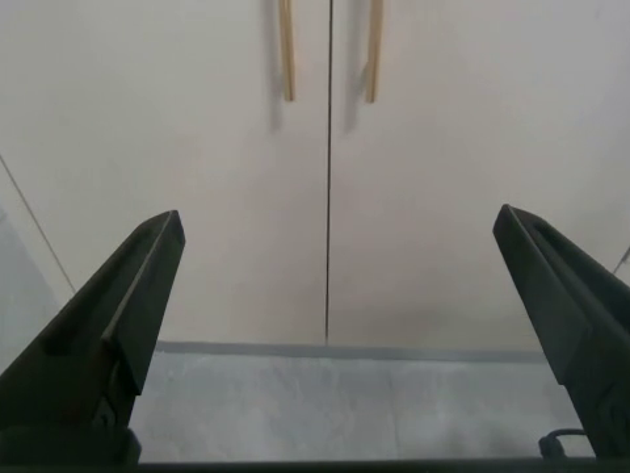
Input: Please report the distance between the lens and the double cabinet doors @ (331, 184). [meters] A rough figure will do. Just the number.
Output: 0.53
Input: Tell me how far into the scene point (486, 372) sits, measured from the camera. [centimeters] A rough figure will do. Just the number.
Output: 81
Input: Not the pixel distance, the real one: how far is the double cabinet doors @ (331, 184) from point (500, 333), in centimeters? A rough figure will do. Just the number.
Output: 41
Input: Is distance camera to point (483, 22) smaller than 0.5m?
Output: yes
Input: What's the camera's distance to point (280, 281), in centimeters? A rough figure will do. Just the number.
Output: 64
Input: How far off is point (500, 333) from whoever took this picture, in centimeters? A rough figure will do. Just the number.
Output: 71
